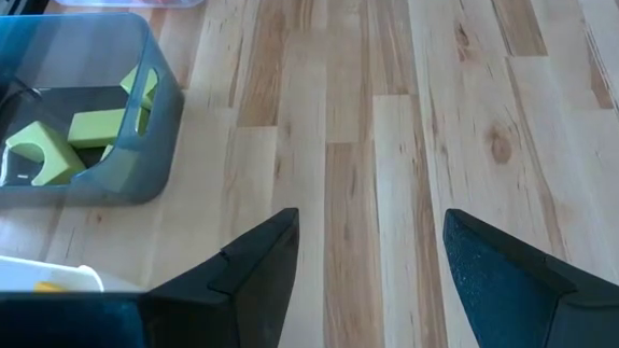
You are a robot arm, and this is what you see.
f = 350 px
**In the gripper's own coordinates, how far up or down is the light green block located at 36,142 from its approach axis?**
down by 2.3 centimeters

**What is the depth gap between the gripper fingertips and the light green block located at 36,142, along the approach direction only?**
around 17.3 centimeters

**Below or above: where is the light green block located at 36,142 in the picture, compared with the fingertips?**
above

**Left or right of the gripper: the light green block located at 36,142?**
left

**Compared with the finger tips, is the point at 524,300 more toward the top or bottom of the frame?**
bottom

